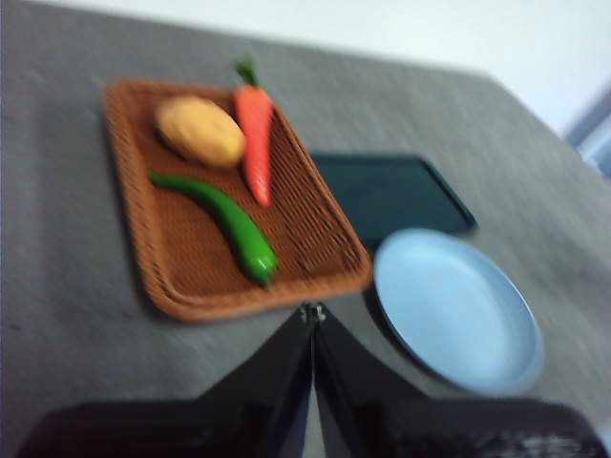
[request] Depth of the yellow-tan potato at (x=201, y=130) from the viewer?
Options: 17 in | 8 in
[reply] 17 in
[request] Estimate depth: the brown wicker basket at (x=182, y=277).
Options: 30 in | 61 in | 7 in | 15 in
[reply] 15 in
[request] what is distance between the yellow-tan potato at (x=201, y=130) and the brown wicker basket at (x=182, y=277)
Options: 15 in | 9 in | 4 in | 6 in
[reply] 6 in
